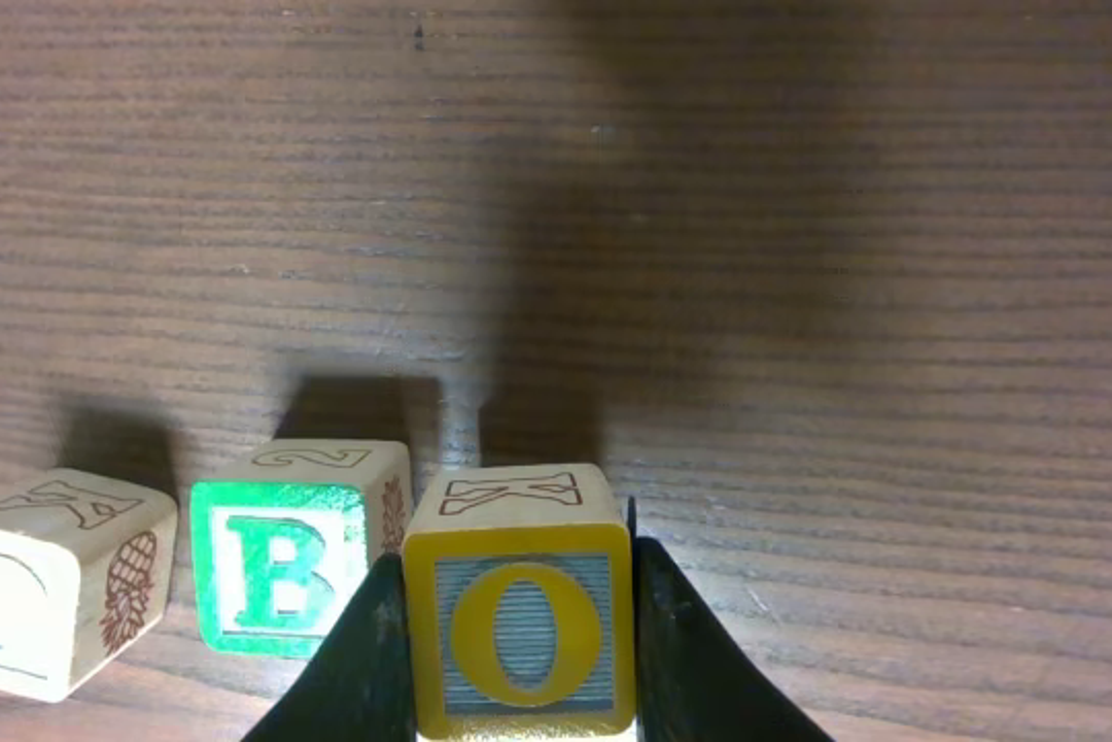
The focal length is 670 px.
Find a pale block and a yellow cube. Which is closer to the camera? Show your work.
Pale block: pixel (44, 557), depth ≈ 11.5 cm
Yellow cube: pixel (515, 545), depth ≈ 8.4 cm
Compare the depths: 8.4 < 11.5
Closer: yellow cube
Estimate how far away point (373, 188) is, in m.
0.13
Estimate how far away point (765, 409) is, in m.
0.13
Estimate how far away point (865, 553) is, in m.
0.13
